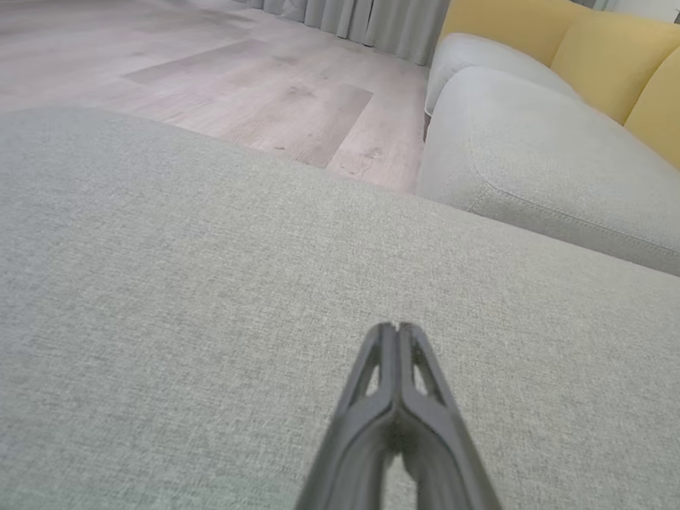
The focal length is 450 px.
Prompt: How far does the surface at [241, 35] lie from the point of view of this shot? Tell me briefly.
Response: 254.7cm from the camera.

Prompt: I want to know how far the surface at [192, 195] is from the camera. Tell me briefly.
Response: The surface at [192, 195] sits about 29.5cm away.

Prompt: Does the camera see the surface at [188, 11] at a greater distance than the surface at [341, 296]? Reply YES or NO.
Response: YES

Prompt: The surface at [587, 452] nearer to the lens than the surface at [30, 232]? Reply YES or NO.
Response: YES

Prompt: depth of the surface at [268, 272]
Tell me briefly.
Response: Around 23.8cm.

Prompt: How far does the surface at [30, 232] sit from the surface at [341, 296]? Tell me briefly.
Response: They're about 15.1cm apart.

